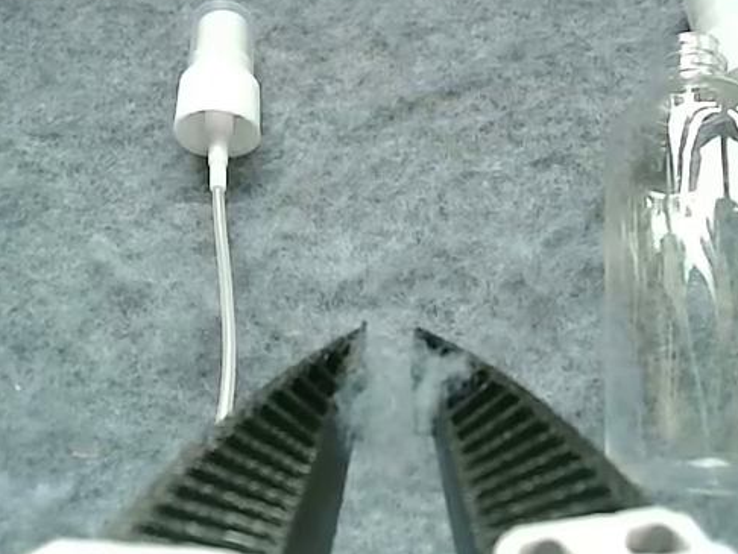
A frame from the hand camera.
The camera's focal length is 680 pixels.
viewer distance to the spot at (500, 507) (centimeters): 9.0
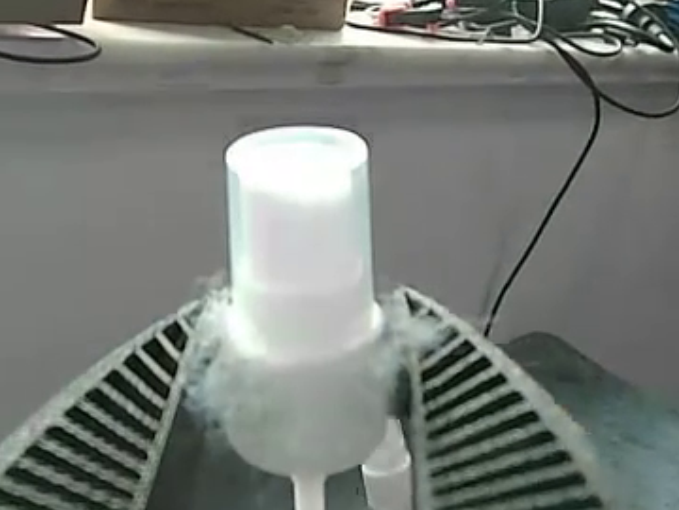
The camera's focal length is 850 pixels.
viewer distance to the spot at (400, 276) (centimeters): 69.5
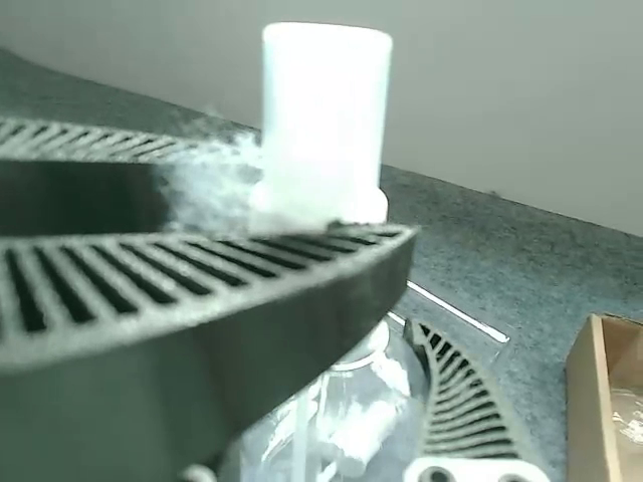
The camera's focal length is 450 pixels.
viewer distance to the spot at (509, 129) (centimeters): 41.7
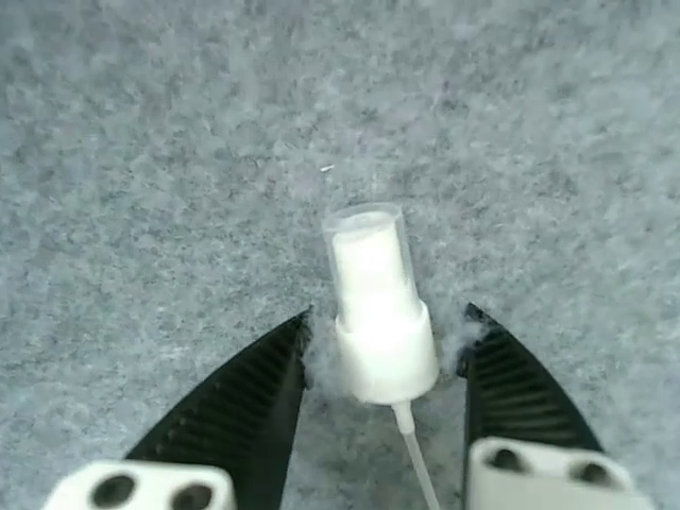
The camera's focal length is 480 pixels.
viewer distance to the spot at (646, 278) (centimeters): 12.7
